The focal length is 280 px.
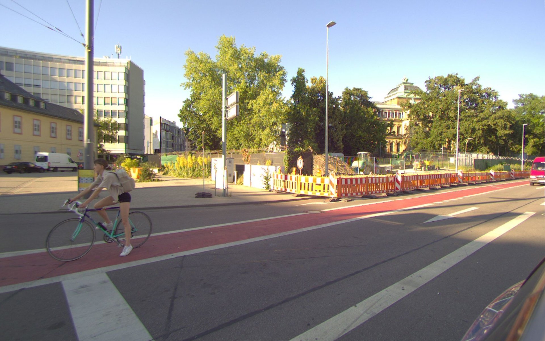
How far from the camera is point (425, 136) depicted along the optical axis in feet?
256

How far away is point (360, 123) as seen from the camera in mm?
55652

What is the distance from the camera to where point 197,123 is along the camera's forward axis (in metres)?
50.3

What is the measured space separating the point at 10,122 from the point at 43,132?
596 cm

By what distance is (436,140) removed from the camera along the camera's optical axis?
237ft

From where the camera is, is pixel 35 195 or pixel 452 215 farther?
pixel 35 195

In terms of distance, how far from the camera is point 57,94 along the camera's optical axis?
71.4 m

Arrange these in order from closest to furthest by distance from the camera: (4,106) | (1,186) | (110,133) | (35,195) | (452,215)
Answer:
1. (452,215)
2. (35,195)
3. (1,186)
4. (4,106)
5. (110,133)

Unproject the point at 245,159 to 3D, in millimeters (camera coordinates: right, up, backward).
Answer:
(-1934, 587, -23085)

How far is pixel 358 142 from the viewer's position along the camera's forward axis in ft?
181

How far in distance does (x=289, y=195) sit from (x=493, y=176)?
28.8 m

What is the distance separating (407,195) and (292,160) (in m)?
7.42

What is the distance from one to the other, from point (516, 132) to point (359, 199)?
74638 millimetres

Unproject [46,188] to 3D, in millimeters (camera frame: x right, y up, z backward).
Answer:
(-13577, -1235, -17241)

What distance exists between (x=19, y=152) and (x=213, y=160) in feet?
125

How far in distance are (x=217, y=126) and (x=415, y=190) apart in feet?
113

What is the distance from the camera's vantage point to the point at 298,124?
5187 cm

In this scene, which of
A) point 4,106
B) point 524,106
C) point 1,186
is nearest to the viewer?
point 1,186

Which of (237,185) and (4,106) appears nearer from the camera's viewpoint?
(237,185)

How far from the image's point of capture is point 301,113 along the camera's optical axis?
50.6 m

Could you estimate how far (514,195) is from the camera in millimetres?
14360

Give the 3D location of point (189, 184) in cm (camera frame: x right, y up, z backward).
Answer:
(-520, -110, -1840)

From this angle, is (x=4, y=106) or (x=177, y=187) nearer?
(x=177, y=187)
